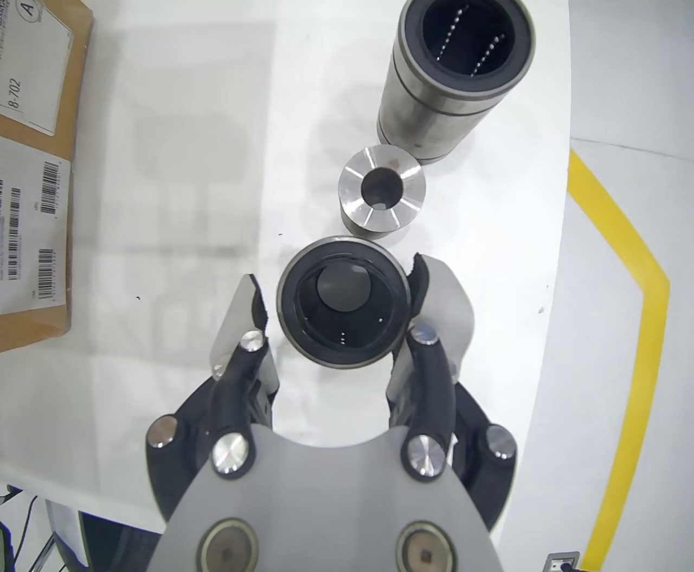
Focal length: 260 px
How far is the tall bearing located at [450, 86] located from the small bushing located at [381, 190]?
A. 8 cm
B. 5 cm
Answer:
B
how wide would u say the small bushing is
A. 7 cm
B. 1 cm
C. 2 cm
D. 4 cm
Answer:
D
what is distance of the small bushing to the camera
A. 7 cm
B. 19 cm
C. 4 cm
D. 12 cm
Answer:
D
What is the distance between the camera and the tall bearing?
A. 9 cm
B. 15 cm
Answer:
A
